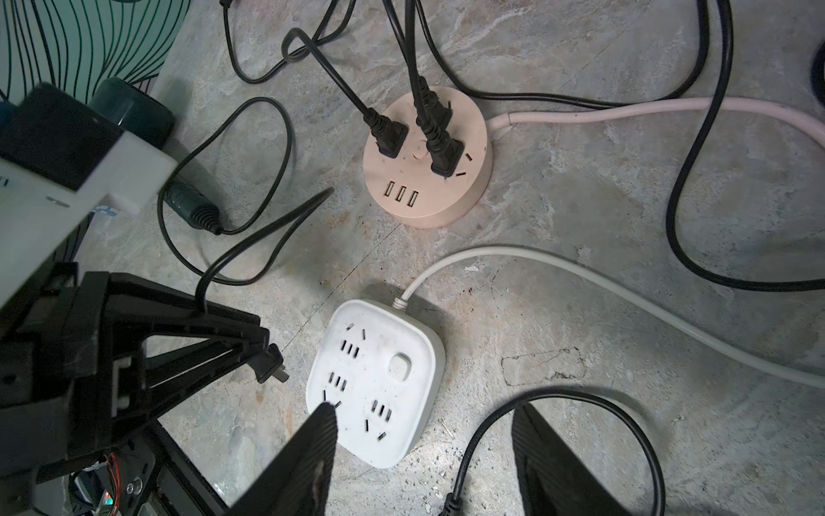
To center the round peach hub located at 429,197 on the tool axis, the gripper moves 0.006 m to the right and 0.024 m up.
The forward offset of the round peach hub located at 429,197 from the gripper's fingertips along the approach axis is 0.162 m.
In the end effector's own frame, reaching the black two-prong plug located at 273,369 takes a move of 0.103 m to the left, 0.069 m down and 0.085 m forward.
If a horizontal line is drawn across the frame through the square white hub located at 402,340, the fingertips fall below it.
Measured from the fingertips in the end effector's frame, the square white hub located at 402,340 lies 0.014 m to the left, 0.061 m down and 0.104 m forward.
